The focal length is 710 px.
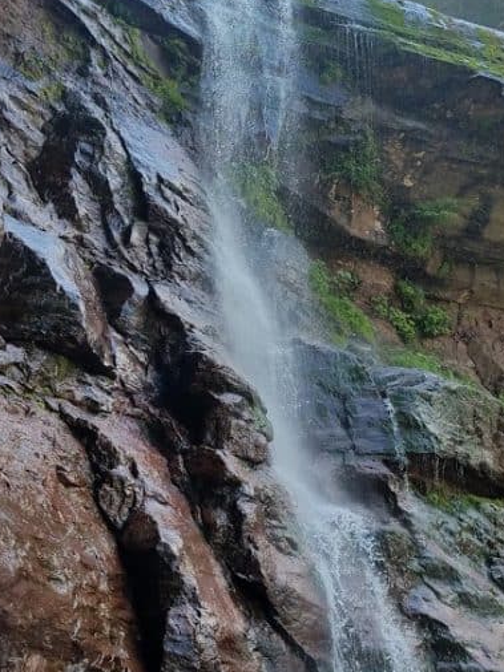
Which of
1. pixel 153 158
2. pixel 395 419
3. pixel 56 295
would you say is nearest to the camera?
pixel 56 295

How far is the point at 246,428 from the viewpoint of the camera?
6968 millimetres

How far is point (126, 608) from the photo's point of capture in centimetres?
508

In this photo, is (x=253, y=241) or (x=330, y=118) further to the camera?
(x=330, y=118)

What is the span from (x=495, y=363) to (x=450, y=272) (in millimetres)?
2054

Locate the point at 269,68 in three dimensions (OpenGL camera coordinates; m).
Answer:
(0.34, 5.29, -14.50)

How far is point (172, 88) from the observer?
13329mm

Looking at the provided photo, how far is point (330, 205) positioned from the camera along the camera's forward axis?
13853 millimetres

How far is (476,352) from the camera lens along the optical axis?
13.6m

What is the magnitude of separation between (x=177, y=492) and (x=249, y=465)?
85 cm

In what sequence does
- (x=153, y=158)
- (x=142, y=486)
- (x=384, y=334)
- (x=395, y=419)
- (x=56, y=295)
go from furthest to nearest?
(x=384, y=334)
(x=153, y=158)
(x=395, y=419)
(x=56, y=295)
(x=142, y=486)

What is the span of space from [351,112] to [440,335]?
15.4 feet

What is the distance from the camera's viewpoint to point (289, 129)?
1406 centimetres

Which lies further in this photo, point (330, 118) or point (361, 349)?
point (330, 118)

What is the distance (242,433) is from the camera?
22.6ft

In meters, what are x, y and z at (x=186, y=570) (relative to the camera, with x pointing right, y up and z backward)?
(-0.50, -1.80, -5.32)

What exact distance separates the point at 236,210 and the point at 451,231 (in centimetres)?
455

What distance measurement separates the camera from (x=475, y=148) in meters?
13.6

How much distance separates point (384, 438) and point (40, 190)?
5279mm

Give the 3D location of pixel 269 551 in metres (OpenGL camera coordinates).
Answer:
(0.15, -1.87, -6.02)

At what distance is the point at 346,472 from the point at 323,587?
7.52ft

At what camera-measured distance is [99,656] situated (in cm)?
467
